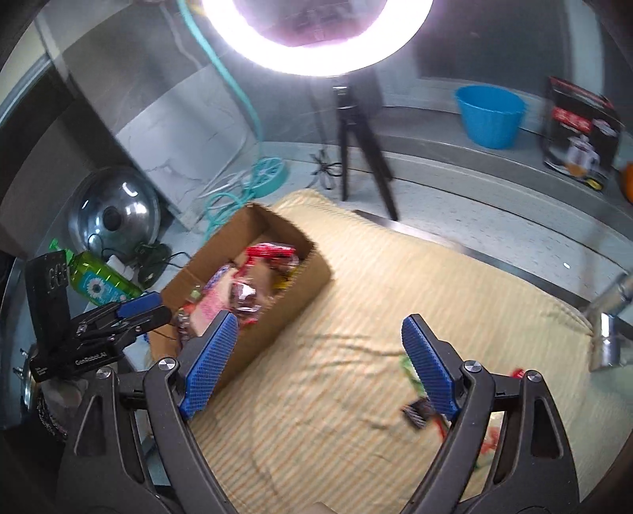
Measured in 3D, the distance from the wrappers located at 415,411 to the point at 336,430 is 8.0 cm.
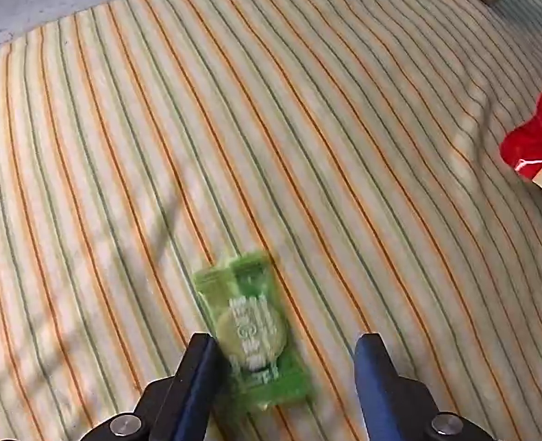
Measured in 3D, the distance from the small green snack packet located at 253,328 to the striped cloth located at 157,88 is 9.9 cm.
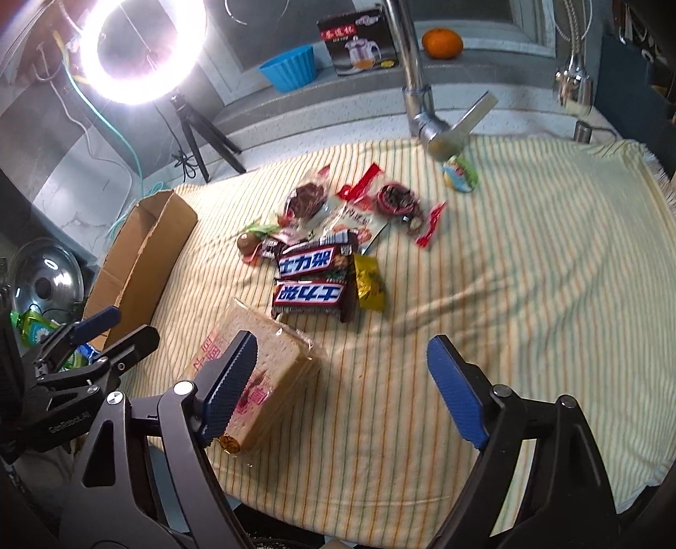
Measured in 3D, the distance from the steel faucet located at 418,93 to the empty cardboard box located at 139,258 is 39.2 cm.
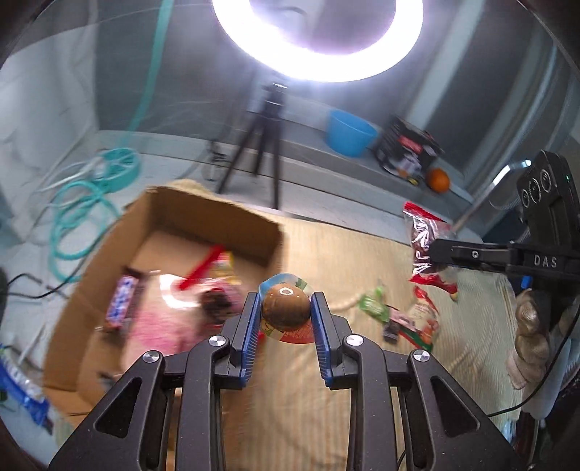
Measured in 3D, the distance from the cardboard box located at 203,225 to the round brown snack located at 286,304 is 17.5 cm.
